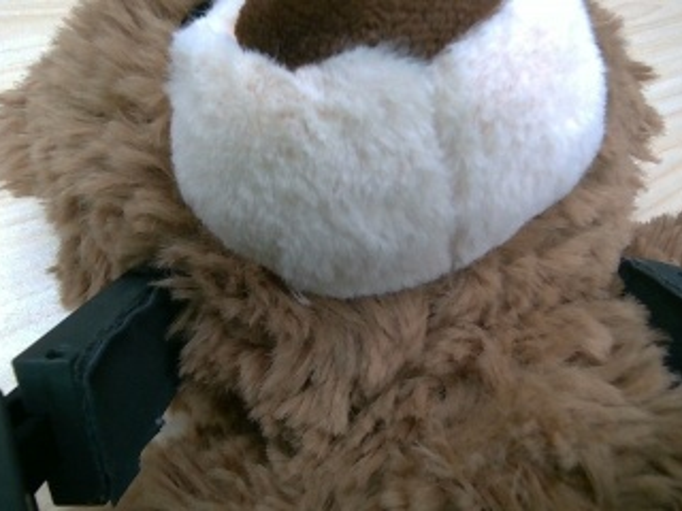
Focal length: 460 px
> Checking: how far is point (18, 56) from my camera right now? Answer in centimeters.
That's 17.6 cm.
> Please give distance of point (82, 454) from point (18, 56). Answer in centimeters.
~17.3 cm
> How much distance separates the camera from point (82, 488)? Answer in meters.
Somewhere near 0.066 m.
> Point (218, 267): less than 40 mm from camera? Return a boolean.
false
